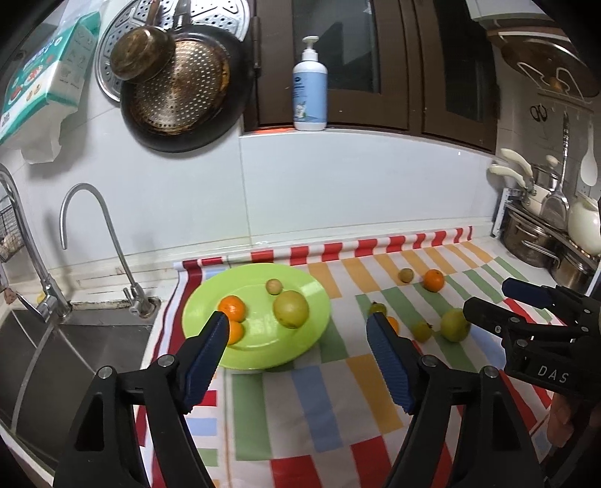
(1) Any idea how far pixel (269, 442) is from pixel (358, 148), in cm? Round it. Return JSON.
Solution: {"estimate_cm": 46}
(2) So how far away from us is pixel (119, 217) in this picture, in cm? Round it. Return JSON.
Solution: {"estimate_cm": 35}
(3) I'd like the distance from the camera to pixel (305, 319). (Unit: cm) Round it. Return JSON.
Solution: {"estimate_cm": 30}
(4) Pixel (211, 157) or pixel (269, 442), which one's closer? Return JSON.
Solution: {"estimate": "pixel (269, 442)"}
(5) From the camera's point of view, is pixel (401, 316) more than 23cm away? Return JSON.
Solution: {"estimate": true}
